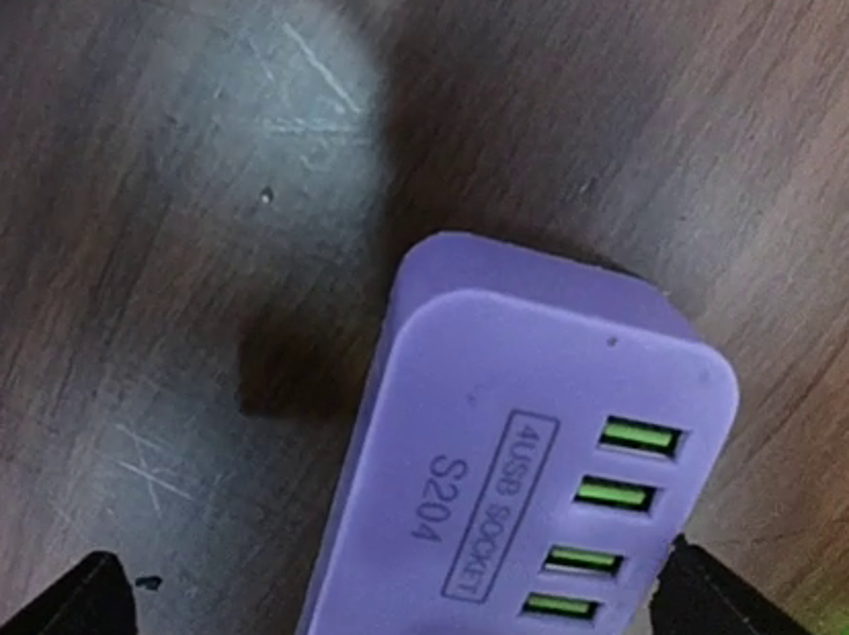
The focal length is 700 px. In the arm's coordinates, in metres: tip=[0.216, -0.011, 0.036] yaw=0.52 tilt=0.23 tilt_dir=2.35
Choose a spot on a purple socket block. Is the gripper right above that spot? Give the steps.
Purple socket block: at (511, 349)
Spot straight below the gripper: (394, 598)
Gap right in the picture ≈ 0.015 m
Gap up in the picture ≈ 0.041 m
Picture right, in the arm's axes = (cos(yaw), sin(yaw)) = (cos(0.52), sin(0.52)) = (0.868, 0.497)
Picture up, in the arm's axes = (-sin(yaw), cos(yaw)) = (-0.497, 0.868)
Move = gap right × picture right + gap up × picture up = 0.015 × (0.868, 0.497) + 0.041 × (-0.497, 0.868) = (-0.007, 0.043) m
Target = tip + move = (0.216, -0.011) + (-0.007, 0.043) = (0.209, 0.032) m
Distance to move = √((-0.007)² + 0.043²) = 0.044 m
Lined up (within 0.02 m)? 0.044 ≥ 0.02, so no
